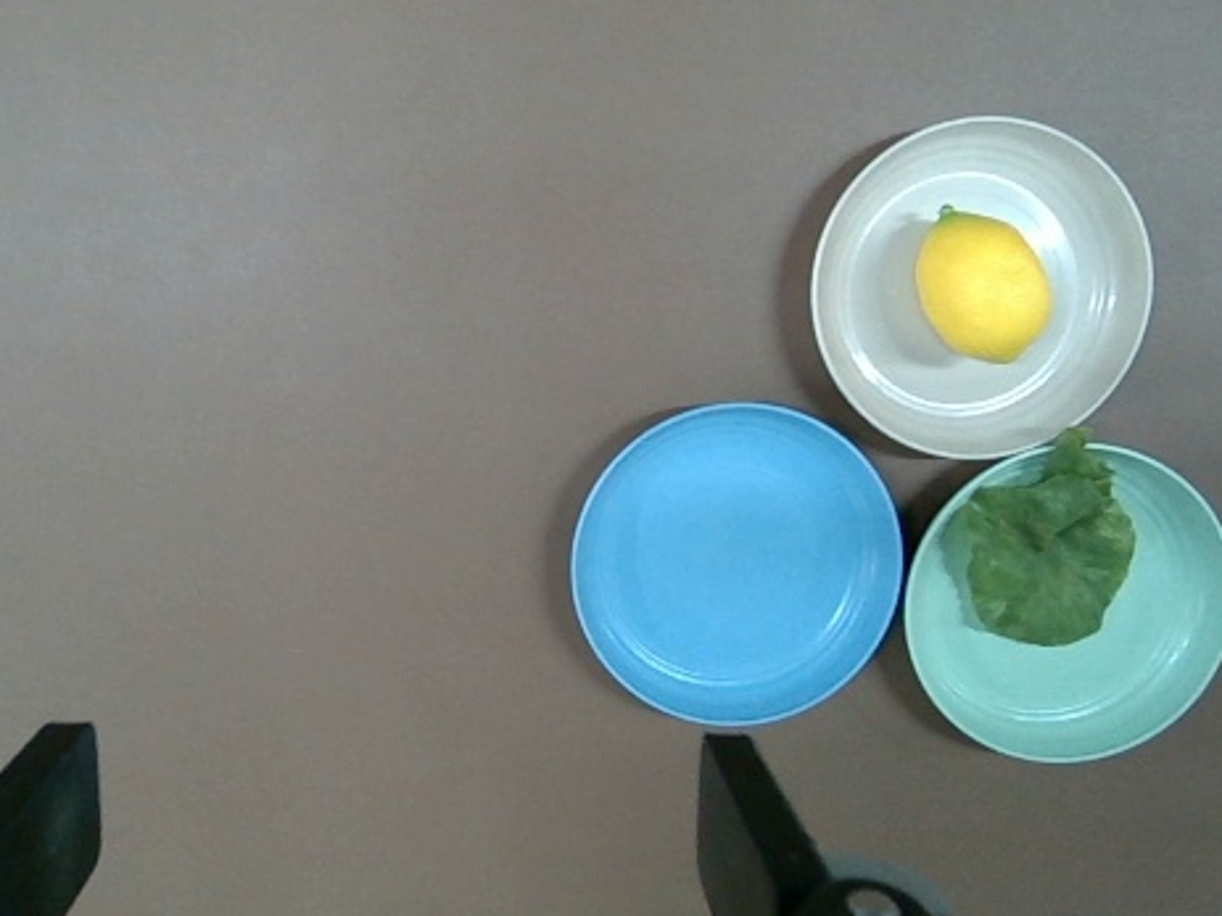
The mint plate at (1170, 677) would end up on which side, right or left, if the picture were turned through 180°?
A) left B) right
A)
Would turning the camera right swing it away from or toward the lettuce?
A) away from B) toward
B)
